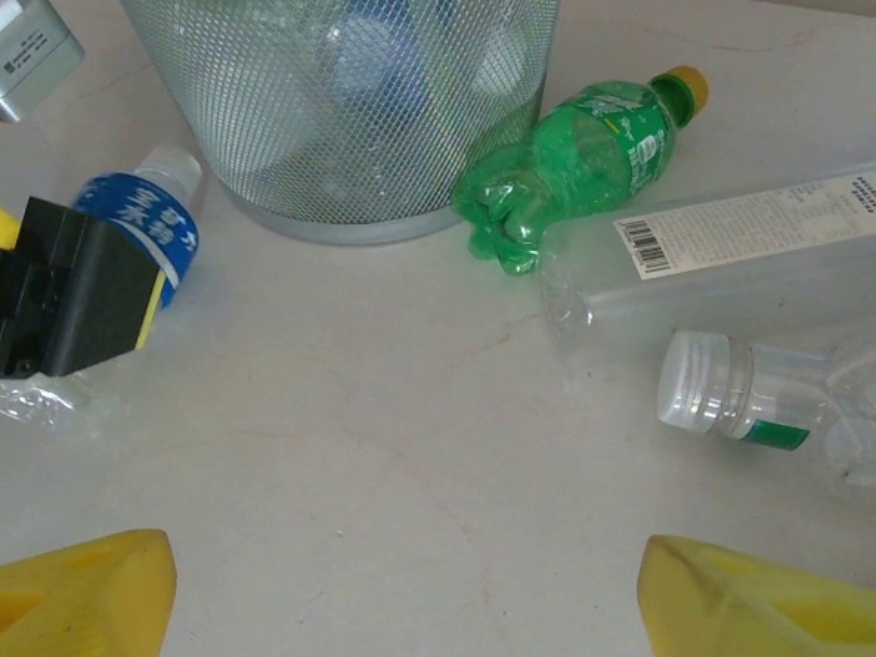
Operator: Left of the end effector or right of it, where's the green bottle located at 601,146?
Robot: Right
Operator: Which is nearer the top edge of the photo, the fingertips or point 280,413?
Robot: Point 280,413
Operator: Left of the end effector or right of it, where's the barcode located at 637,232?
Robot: Right
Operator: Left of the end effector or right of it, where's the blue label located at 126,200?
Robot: Left
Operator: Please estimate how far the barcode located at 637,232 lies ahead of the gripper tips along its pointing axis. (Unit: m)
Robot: 0.171m
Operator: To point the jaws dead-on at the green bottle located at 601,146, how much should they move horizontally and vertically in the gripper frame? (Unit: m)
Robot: Right: 0.093m; up: 0.037m
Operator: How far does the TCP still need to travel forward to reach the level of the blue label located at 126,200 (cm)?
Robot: 19.6cm
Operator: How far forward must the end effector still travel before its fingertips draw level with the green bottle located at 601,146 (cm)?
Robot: 22.3cm
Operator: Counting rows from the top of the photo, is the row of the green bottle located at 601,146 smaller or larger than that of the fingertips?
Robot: Smaller
